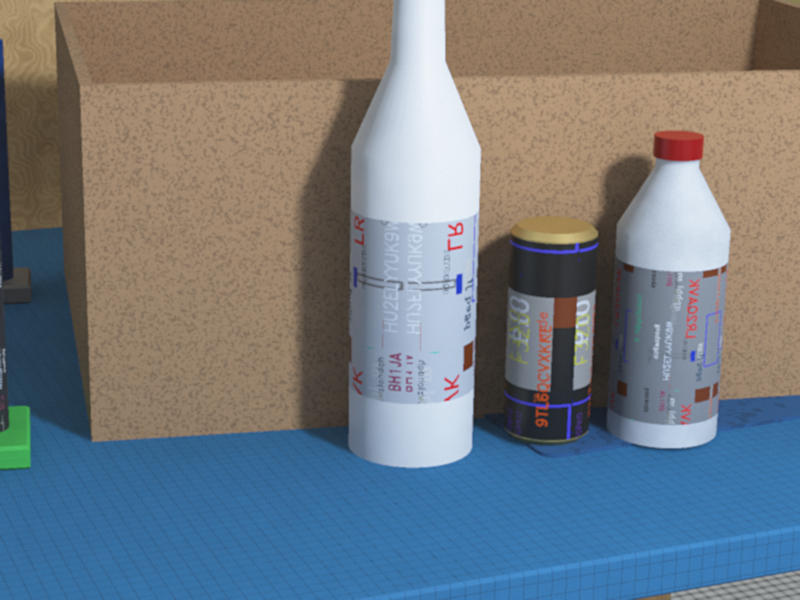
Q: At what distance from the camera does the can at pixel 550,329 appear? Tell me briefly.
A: I'd estimate 1.076 metres.
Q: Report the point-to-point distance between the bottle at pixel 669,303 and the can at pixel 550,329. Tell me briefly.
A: Approximately 0.073 metres.
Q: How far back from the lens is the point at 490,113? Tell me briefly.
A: Somewhere near 1.099 metres.
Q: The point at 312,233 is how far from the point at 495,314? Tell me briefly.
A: It's about 0.131 metres.
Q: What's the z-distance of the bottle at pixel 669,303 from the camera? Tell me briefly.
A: 1.075 metres or so.
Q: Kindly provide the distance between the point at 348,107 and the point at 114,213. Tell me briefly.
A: ~0.153 metres
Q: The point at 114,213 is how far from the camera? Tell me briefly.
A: Somewhere near 1.065 metres.
